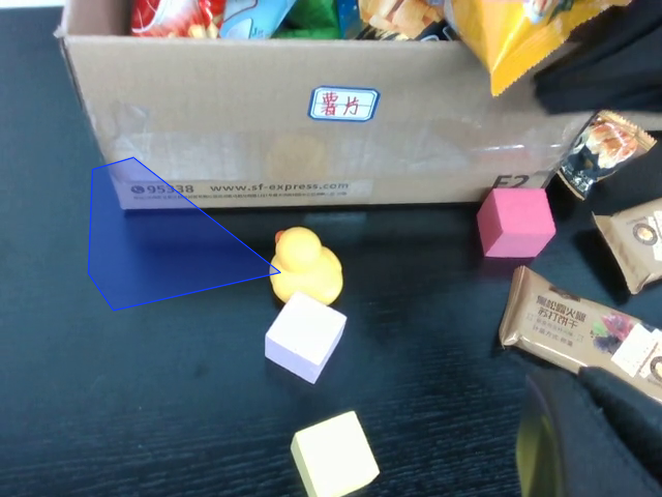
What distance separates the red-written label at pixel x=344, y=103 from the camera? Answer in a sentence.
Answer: From the viewpoint of this photo, the red-written label at pixel x=344, y=103 is 0.36m away.
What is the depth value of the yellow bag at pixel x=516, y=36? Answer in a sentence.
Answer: Along the camera's viewing axis, the yellow bag at pixel x=516, y=36 is 0.29m out.
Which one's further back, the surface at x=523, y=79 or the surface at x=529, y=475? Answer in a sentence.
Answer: Measured from the camera, the farther of the surface at x=523, y=79 and the surface at x=529, y=475 is the surface at x=523, y=79.
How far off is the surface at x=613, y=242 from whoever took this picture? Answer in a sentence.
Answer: The estimated depth of the surface at x=613, y=242 from the camera is 0.46m.
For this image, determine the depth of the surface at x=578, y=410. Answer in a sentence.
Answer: The camera is separated from the surface at x=578, y=410 by 0.09m.
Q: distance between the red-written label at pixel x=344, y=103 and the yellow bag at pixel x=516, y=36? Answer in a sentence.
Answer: Measured point to point, the red-written label at pixel x=344, y=103 and the yellow bag at pixel x=516, y=36 are 0.11m apart.
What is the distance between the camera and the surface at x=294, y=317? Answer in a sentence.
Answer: By my estimate, the surface at x=294, y=317 is 0.38m from the camera.
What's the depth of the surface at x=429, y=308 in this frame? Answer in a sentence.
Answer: The camera is separated from the surface at x=429, y=308 by 0.43m.
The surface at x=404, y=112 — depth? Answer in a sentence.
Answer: The surface at x=404, y=112 appears at a camera distance of 0.38m.
